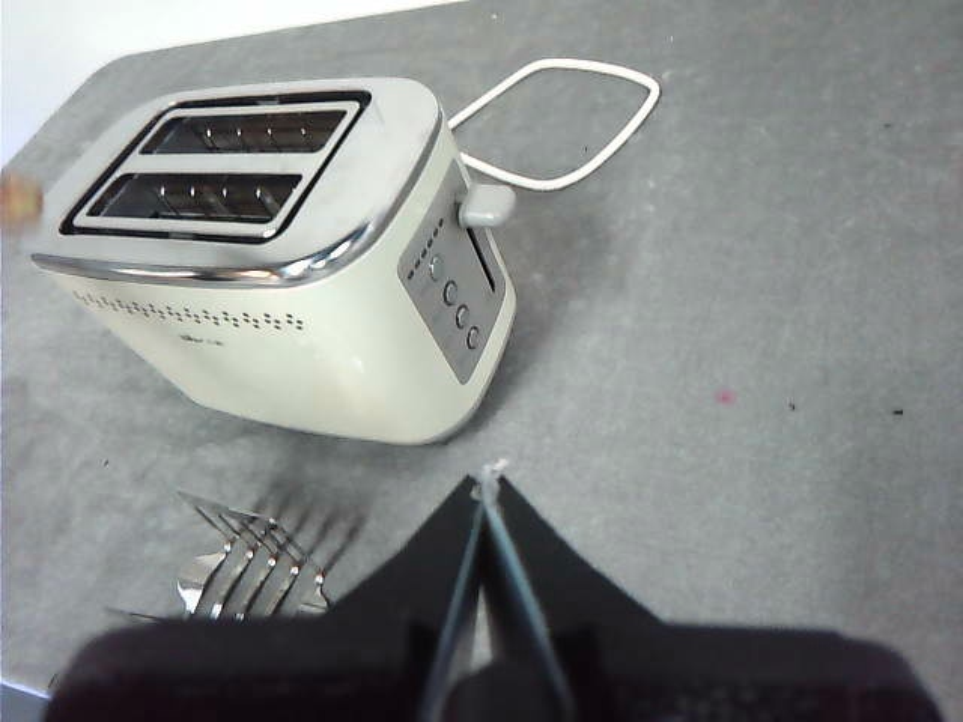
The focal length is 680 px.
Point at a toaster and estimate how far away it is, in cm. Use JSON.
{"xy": [282, 241], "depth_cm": 31.5}
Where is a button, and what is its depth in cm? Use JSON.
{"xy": [449, 294], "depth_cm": 37.6}
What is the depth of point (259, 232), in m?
0.323
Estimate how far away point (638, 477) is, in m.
0.395
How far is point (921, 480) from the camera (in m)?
0.349
